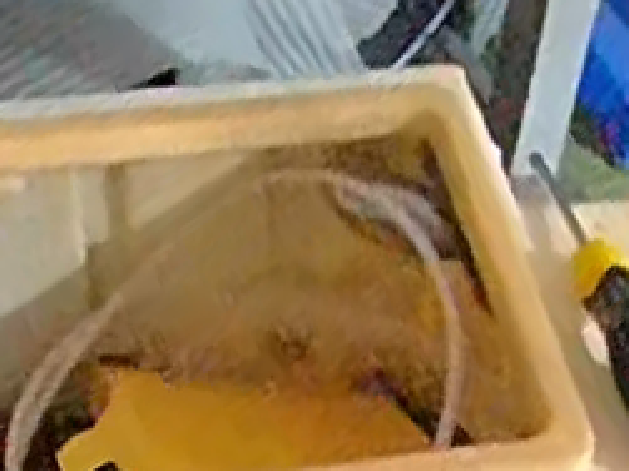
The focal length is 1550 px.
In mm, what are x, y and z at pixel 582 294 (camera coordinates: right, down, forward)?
(100, 22, 573)

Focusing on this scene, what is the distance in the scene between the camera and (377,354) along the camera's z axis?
761 millimetres

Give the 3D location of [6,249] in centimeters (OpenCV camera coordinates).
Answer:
(-13.7, 0.6, 70.1)

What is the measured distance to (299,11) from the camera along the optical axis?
1.42m

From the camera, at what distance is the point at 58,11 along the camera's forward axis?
46.09 inches

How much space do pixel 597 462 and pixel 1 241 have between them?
0.990 ft

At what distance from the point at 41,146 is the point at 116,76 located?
57.0cm

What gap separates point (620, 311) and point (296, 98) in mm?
170

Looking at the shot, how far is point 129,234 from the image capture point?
719mm

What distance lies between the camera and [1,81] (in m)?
1.19

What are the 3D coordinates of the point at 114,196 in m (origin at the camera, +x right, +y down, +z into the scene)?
(-0.090, -0.018, 0.707)

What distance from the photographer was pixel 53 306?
0.77 meters

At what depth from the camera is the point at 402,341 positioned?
2.454 feet

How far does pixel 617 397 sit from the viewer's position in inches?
21.05

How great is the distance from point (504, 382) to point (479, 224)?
66 millimetres

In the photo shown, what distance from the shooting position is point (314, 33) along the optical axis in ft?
4.70
